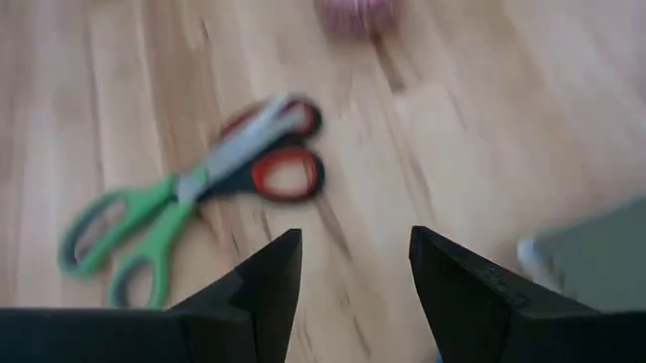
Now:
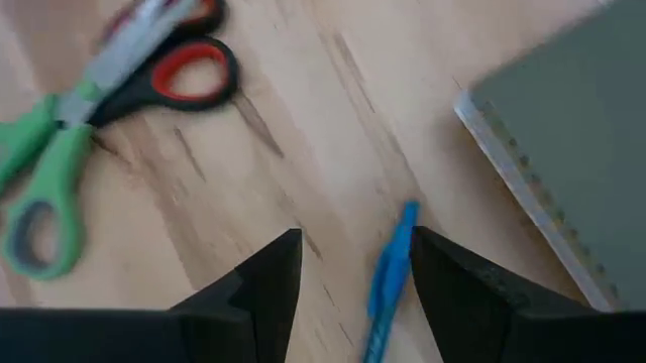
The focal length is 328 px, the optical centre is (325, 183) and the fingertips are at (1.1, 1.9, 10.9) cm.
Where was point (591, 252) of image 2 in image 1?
out of view
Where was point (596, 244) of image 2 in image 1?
out of view
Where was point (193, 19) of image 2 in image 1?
[296, 131]
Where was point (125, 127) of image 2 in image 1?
[223, 208]
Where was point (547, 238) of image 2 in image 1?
out of view
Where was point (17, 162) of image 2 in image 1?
[135, 223]
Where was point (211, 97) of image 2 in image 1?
[297, 194]
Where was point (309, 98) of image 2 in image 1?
[381, 208]
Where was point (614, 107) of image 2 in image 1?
out of view
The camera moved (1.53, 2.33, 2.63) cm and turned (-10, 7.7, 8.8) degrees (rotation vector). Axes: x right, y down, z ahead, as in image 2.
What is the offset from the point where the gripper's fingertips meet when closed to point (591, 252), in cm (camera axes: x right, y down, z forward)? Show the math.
Match in image 1: out of view, so can't triangulate
Depth ≈ 12.5 cm
Right of the camera ≈ 10.3 cm
Down from the camera ≈ 2.7 cm
From the fingertips = (right, down, depth) − fingertips = (10.3, 2.7, 12.5) − (1.1, 1.9, 10.9) = (9.2, 0.8, 1.6) cm
Between the fingers? no
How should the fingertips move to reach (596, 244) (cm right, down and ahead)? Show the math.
Match in image 1: out of view, so can't triangulate
Depth ≈ 12.6 cm
Right of the camera ≈ 10.6 cm
Down from the camera ≈ 2.4 cm
From the fingertips = (right, down, depth) − fingertips = (10.6, 2.4, 12.6) − (1.1, 1.9, 10.9) = (9.5, 0.5, 1.7) cm
Between the fingers? no
